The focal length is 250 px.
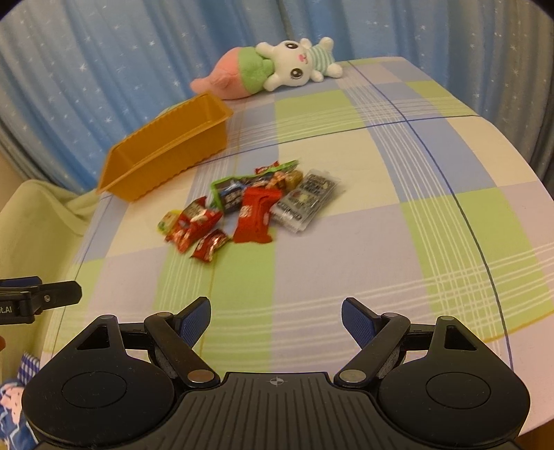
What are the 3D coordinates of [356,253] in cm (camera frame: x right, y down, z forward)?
(8.1, 1.4, 25.6)

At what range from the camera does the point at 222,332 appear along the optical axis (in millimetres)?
244

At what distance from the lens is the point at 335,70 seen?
515 mm

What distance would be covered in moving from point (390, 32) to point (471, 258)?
0.748 meters

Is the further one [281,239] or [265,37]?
[265,37]

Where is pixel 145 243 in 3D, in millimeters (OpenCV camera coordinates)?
(-200, 7, 359)

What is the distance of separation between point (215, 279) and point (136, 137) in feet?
1.424

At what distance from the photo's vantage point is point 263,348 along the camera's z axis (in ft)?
0.734

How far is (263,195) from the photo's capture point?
0.979ft

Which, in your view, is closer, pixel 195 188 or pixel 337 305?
pixel 337 305

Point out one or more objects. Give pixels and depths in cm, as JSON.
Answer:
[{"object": "flat silver-black packet", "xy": [308, 199], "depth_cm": 29.0}]

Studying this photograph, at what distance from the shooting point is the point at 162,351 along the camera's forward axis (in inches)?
2.63

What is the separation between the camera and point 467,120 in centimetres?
32.9

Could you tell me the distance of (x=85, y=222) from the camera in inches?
42.12

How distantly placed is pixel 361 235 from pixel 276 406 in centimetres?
24.1

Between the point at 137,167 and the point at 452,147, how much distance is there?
0.490m

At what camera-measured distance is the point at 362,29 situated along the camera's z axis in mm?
564

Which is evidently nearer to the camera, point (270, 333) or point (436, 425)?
point (436, 425)
